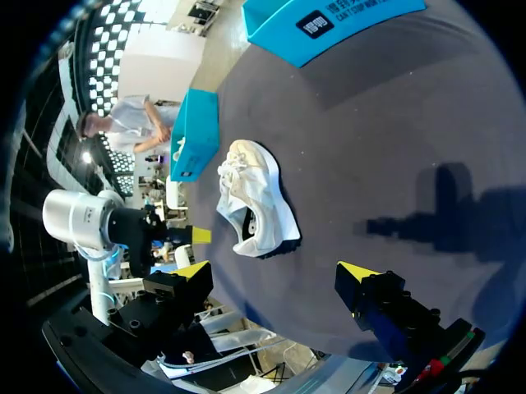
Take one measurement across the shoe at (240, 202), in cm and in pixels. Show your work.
True size ≈ 13.6 cm
Edges: (217, 210), (280, 189)
Size in the image = √((280 − 217)² + (210 − 189)²) = 66 px
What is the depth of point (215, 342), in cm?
118.4
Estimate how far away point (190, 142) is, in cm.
52.0
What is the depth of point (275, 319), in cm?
40.6
